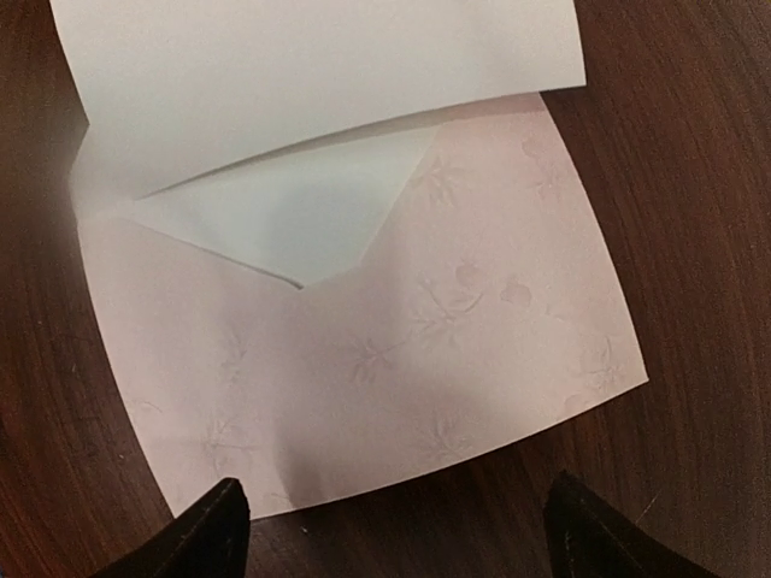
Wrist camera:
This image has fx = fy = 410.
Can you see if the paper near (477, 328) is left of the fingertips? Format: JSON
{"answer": false}

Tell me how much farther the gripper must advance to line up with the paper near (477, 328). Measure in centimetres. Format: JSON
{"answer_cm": 3.7}

